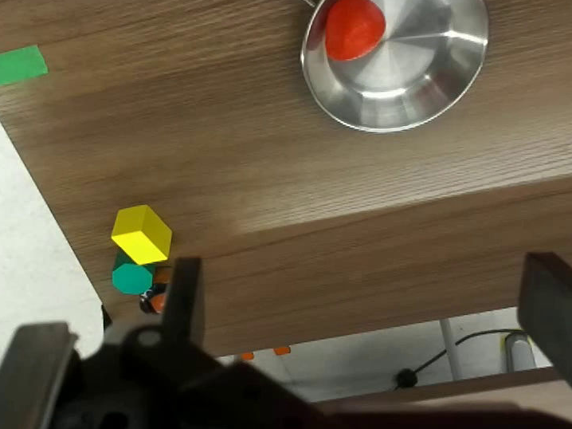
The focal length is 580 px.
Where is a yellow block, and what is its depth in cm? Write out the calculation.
Location: (141, 234)
Endpoints: (119, 210), (166, 259)
Size in the image = √((166 − 119)² + (259 − 210)²) = 68 px
True size ≈ 6.3 cm
Depth = focal length × true size / size in the image = 580 × 6.3 / 68 = 53.7 cm
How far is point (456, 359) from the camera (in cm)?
129.4
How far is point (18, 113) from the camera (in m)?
0.48
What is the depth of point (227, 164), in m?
0.51
